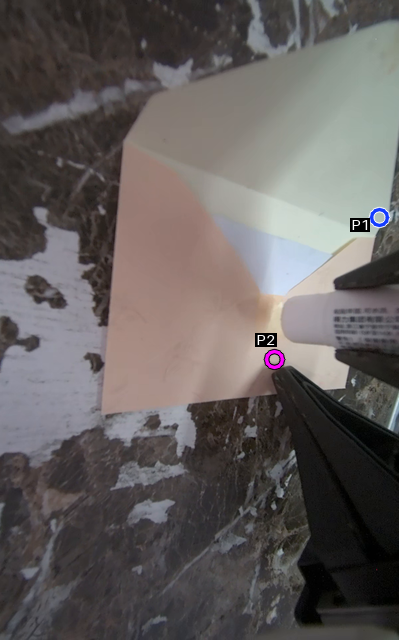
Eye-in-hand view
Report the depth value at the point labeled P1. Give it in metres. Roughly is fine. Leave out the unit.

0.16

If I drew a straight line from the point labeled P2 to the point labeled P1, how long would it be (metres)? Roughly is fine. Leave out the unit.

0.12

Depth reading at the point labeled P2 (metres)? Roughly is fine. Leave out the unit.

0.14

